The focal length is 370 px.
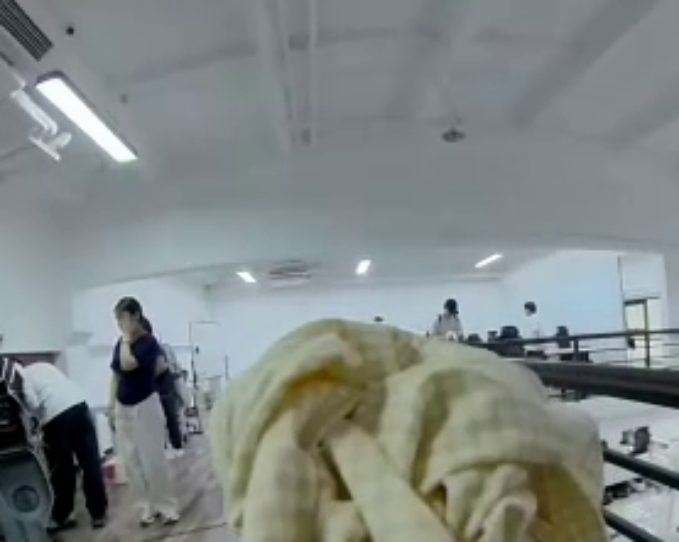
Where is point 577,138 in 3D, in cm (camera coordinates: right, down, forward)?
(275.5, -173.8, 403.5)

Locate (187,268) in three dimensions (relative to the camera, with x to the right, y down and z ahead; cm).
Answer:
(-158.9, -6.8, 389.5)

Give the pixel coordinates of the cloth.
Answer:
[388, 540]

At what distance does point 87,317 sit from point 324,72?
11.897 feet

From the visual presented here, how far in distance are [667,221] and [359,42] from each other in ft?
14.20

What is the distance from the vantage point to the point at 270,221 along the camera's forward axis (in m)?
3.94

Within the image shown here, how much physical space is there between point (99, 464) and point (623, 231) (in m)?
5.84

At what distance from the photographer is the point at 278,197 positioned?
396.9 centimetres

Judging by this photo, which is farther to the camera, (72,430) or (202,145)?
(202,145)

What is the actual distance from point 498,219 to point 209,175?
10.261 feet

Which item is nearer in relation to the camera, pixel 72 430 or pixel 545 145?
pixel 72 430

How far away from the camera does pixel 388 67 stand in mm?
3137

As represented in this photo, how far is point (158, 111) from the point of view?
3199mm

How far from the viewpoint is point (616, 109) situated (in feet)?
10.98

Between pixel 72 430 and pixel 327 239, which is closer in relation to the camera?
pixel 72 430

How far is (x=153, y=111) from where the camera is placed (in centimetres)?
318.4

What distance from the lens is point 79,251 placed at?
3.89m

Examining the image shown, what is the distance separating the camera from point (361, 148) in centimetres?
402.3
